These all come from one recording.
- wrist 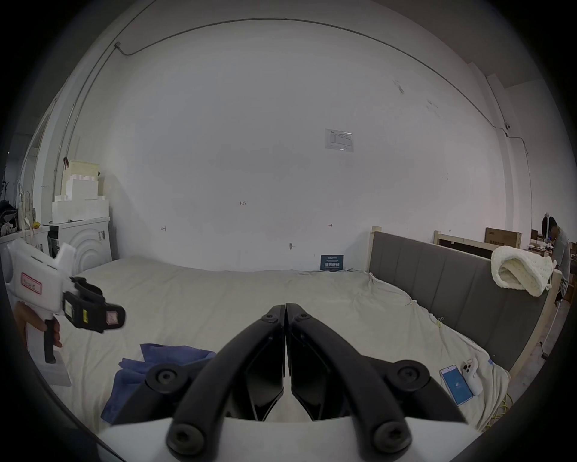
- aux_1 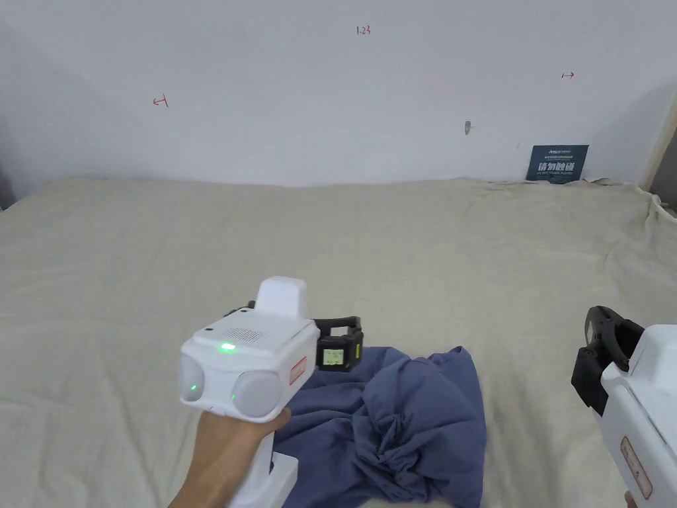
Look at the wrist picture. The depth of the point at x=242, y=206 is 43.5 inches.
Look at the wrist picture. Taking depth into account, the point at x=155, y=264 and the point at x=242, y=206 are 31.2 inches apart.
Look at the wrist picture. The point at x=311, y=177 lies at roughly 44.1 inches from the camera.
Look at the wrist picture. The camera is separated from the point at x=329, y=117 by 42.2 inches.
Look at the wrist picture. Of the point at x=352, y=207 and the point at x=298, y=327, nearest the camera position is the point at x=298, y=327.
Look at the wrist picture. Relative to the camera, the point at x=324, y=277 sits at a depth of 40.1 inches.
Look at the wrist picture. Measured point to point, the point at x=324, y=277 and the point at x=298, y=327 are 39.1 inches apart.
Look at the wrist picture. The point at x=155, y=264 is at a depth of 39.3 inches.
